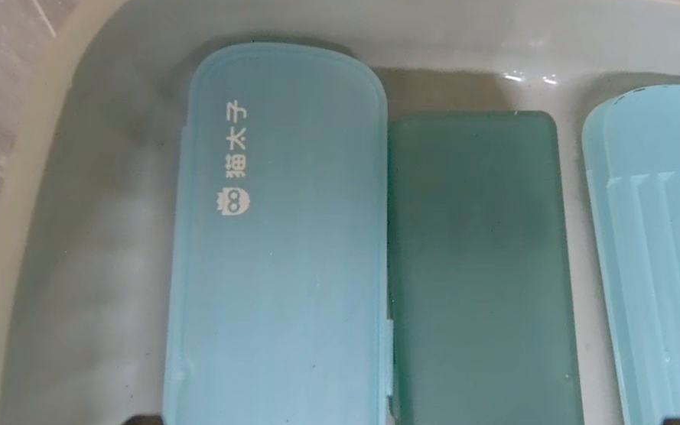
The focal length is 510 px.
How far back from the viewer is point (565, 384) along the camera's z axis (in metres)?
0.193

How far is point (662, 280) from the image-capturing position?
8.05 inches

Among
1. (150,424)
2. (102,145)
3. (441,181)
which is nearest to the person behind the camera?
(150,424)

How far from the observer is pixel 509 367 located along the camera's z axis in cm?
19.2

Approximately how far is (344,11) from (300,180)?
6.0cm

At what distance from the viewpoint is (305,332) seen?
18.6 centimetres

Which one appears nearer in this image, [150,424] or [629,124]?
[150,424]

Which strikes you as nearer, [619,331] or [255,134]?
[255,134]

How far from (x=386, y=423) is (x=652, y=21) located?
175mm

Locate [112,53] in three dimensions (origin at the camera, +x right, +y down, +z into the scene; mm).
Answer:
(-67, -46, 159)

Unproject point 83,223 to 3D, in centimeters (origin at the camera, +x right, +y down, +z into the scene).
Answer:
(-7.8, 0.2, 17.0)

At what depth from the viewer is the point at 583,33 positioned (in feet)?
0.632

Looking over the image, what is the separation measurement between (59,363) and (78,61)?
8.3 centimetres

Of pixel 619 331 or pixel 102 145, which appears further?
pixel 619 331

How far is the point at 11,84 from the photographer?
204 mm

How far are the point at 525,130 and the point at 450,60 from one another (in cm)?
4.7

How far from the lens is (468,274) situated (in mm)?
192

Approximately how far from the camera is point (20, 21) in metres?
0.205

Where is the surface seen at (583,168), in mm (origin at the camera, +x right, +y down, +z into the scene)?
(113, -19, 224)

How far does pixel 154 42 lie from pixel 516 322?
0.159 meters

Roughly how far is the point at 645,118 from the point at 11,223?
0.230 m

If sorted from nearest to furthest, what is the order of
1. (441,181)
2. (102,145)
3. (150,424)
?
1. (150,424)
2. (102,145)
3. (441,181)

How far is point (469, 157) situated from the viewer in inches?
7.66
